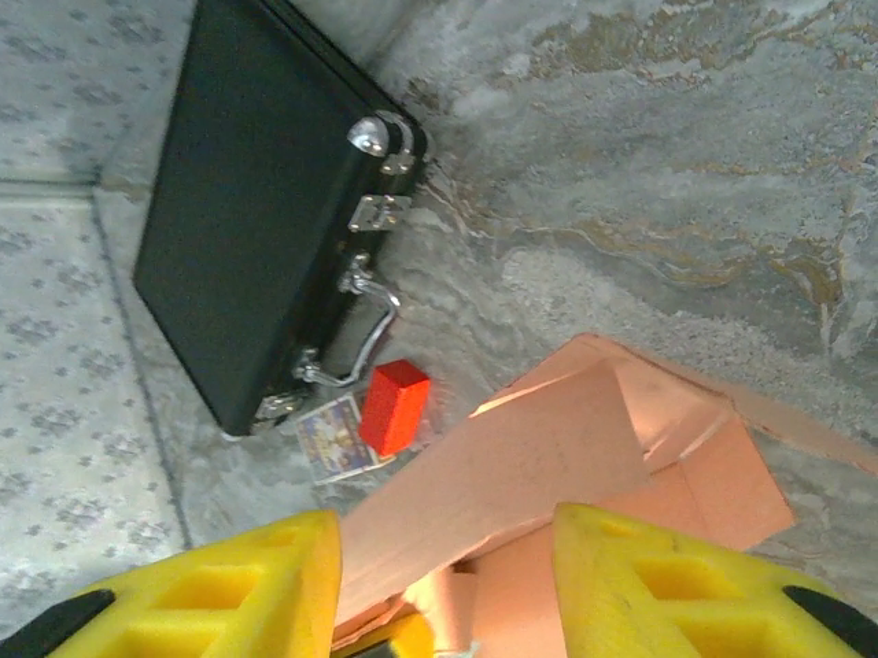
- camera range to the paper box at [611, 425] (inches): 5.6
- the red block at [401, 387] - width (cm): 4.0
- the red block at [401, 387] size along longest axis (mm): 68
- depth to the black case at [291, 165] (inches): 13.0
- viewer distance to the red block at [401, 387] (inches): 14.0
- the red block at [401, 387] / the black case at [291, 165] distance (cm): 15.7
